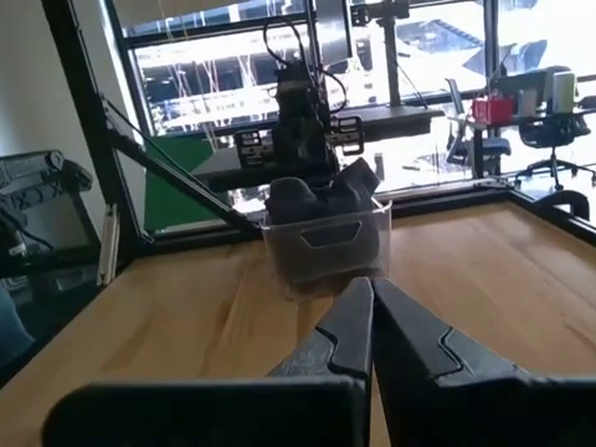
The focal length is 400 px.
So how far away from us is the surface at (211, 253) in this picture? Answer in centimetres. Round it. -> It's roughly 75 centimetres from the lens.
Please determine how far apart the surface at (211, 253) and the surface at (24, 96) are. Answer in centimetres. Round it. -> Roughly 321 centimetres in a straight line.
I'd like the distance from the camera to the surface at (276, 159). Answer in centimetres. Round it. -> Looks like 58 centimetres.
